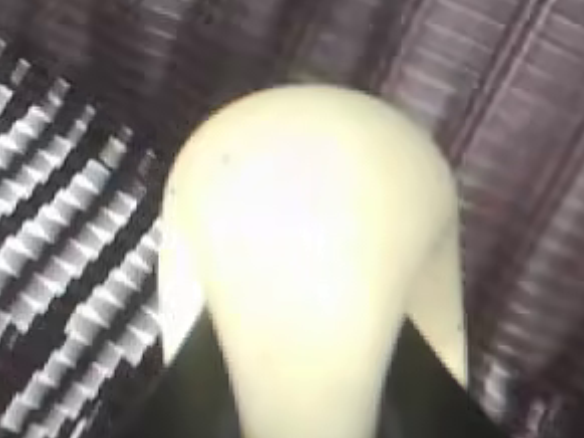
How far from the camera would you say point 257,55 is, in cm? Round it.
22 cm
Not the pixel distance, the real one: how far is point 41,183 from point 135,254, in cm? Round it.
3 cm
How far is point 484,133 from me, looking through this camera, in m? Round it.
0.21 m
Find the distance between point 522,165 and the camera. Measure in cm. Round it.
21 cm
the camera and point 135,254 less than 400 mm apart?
yes
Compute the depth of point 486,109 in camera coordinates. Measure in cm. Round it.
21 cm
